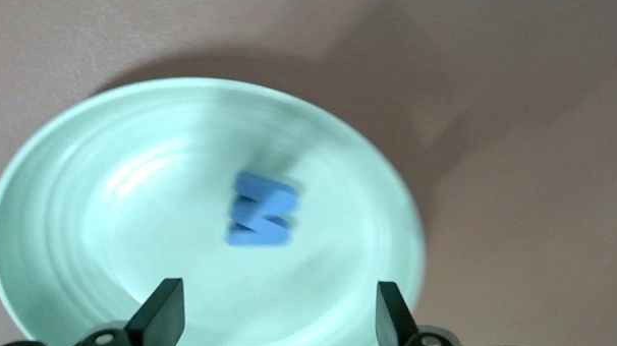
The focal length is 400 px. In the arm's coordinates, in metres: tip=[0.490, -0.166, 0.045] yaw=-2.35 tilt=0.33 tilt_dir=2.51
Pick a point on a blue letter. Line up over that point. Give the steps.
Blue letter: pixel (262, 210)
Where the gripper would land: (281, 248)
Offset right in the image ≈ -0.007 m
Offset up in the image ≈ 0.024 m
Image right, in the arm's axes = (cos(yaw), sin(yaw)) = (cos(-2.35), sin(-2.35)) = (-0.703, -0.711)
Image up, in the arm's axes = (-sin(yaw), cos(yaw)) = (0.711, -0.703)
Move = offset right × image right + offset up × image up = -0.007 × (-0.703, -0.711) + 0.024 × (0.711, -0.703) = (0.022, -0.012) m
Target = tip + move = (0.490, -0.166) + (0.022, -0.012) = (0.512, -0.178) m
Distance to move = √(0.022² + (-0.012)²) = 0.025 m
Lined up before moving (within 0.02 m)? 0.025 ≥ 0.02, so no
